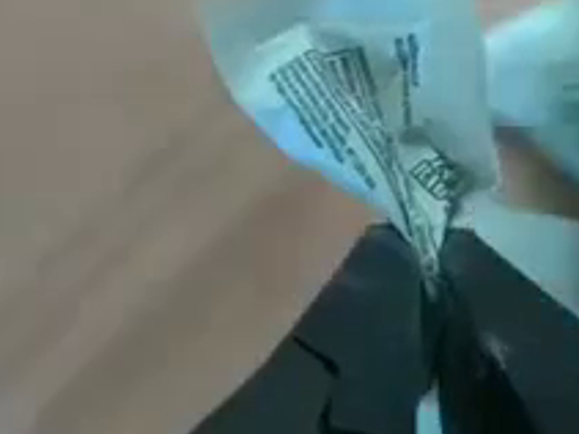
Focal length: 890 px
Q: Let me check the distance from pixel (x=297, y=402) to pixel (x=440, y=234). Give it in mm. Roughly is fine. Just the number.
A: 43
Q: How far into the scene is pixel (x=28, y=103), counting from the camera? Give it in mm. Roughly is fine. Just the number.
A: 131
Q: In this picture, how far from the camera is pixel (x=157, y=31)? Give it in mm. Roughly is fine. Just the number.
A: 134
Q: What's the as-the-crow-flies distance from pixel (x=157, y=31) to pixel (x=100, y=39)? Give it in mm. Roughly is fine. Just the number.
A: 9
Q: How far does the camera sit from pixel (x=440, y=234)? Give it in mm. Roughly is fine. Just the number.
A: 105
Q: closest to cam between pixel (x=100, y=39) and pixel (x=297, y=402)?
A: pixel (x=297, y=402)
